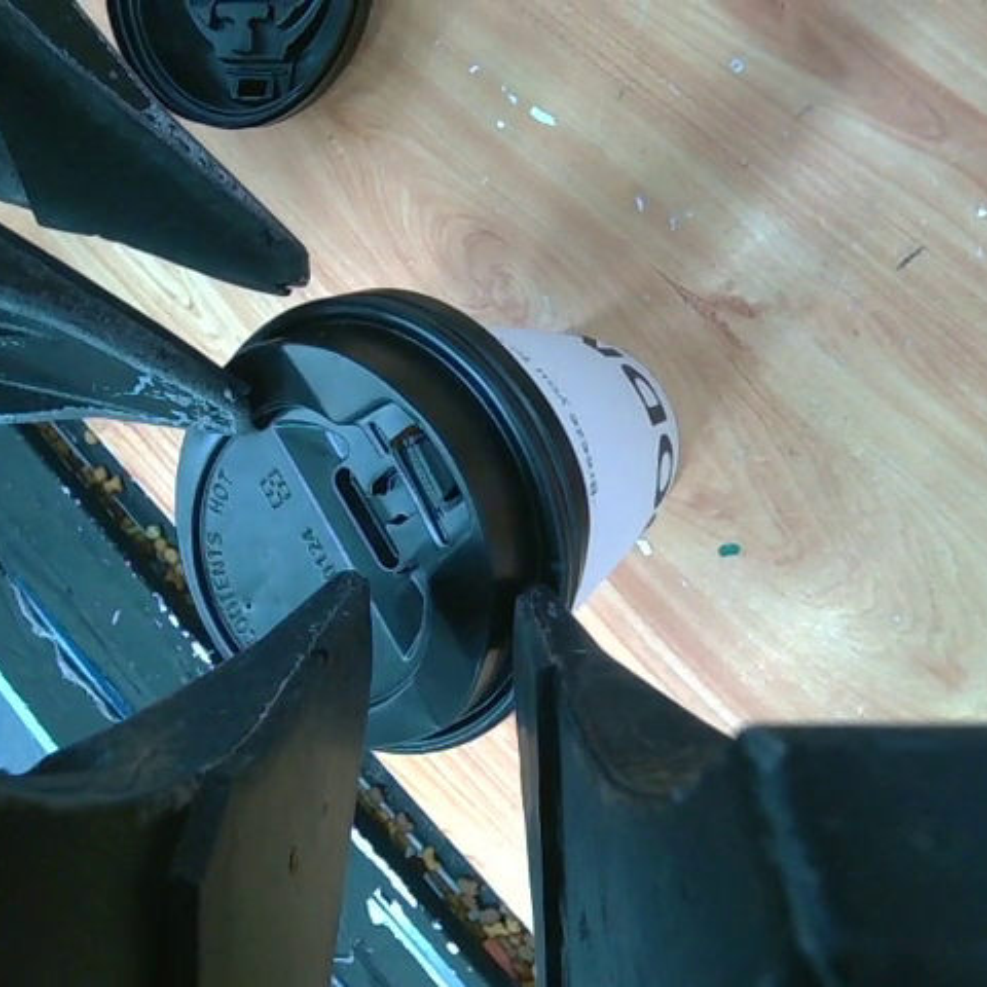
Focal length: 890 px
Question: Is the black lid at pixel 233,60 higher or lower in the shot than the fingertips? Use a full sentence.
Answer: In the shot, the black lid at pixel 233,60 appears higher than the fingertips.

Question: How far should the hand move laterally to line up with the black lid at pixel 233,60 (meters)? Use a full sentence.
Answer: Seen from the wrist camera, the black lid at pixel 233,60 is offset from the fingertips by 0.073 metres left.

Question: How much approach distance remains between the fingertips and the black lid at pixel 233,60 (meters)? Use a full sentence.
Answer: Ignoring sideways offset, the black lid at pixel 233,60 is ahead of the fingertips along the approach axis by 0.203 metres.

